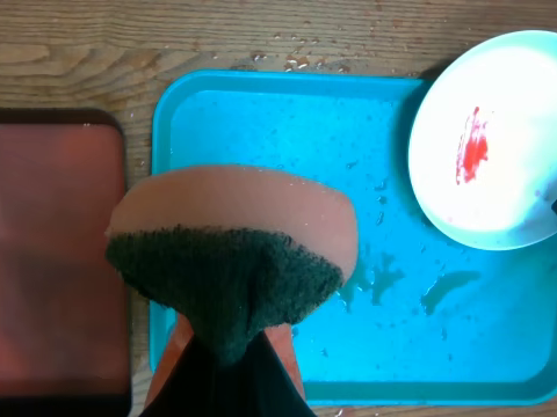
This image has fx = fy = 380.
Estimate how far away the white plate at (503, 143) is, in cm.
33.7
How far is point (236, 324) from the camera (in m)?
0.074
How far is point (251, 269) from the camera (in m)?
0.073
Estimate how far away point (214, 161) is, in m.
0.342
